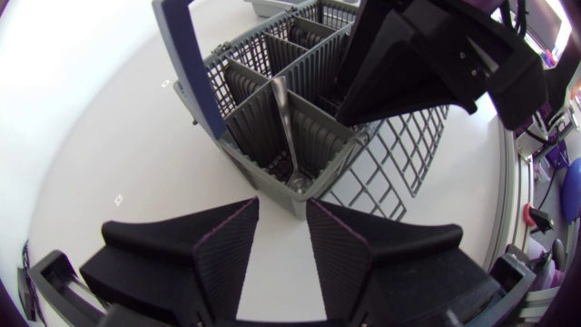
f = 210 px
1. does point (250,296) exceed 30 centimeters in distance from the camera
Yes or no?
No.
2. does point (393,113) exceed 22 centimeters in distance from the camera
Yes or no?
No.
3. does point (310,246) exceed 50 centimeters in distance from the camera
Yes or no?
No.
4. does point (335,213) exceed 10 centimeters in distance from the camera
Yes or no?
No.
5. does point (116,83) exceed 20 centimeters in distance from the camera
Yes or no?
Yes.
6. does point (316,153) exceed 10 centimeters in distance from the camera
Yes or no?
Yes.
